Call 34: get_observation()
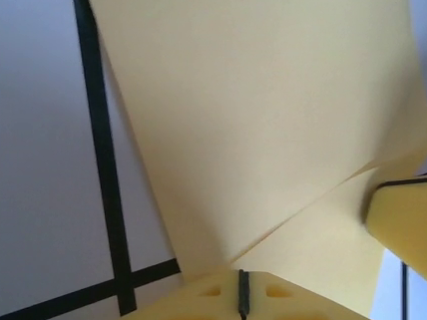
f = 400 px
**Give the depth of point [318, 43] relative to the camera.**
106 mm

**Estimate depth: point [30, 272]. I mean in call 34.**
79 mm

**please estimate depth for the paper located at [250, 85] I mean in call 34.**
98 mm

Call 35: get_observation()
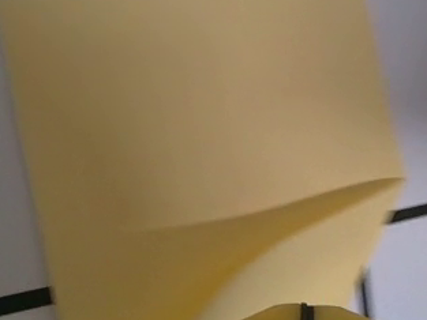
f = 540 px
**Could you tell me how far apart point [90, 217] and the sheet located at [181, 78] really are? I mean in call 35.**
39 mm

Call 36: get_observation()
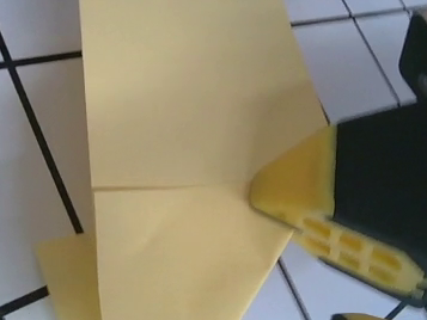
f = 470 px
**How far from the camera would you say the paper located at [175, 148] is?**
184 mm

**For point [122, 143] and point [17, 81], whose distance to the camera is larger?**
point [17, 81]

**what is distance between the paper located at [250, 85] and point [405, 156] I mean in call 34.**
69 mm

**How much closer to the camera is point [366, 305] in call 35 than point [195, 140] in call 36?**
35 mm

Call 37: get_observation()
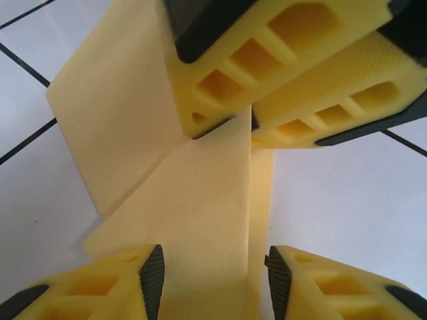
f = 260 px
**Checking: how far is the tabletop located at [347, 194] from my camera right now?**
131 mm

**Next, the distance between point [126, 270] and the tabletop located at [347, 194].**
110 mm

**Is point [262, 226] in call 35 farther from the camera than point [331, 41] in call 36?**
no

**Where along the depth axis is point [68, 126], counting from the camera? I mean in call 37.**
148 mm

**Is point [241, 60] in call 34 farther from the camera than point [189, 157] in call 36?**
no

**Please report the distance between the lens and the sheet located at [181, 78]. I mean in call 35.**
136 mm

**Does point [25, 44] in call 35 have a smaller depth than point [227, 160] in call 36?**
yes

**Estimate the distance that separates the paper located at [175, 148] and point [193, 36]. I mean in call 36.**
61 mm

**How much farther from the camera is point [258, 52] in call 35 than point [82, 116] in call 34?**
64 mm

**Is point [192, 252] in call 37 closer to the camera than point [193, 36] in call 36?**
yes

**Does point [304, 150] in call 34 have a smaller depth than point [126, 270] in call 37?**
no

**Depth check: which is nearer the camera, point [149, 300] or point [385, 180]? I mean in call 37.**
point [149, 300]

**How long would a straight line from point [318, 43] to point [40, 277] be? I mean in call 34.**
88 mm

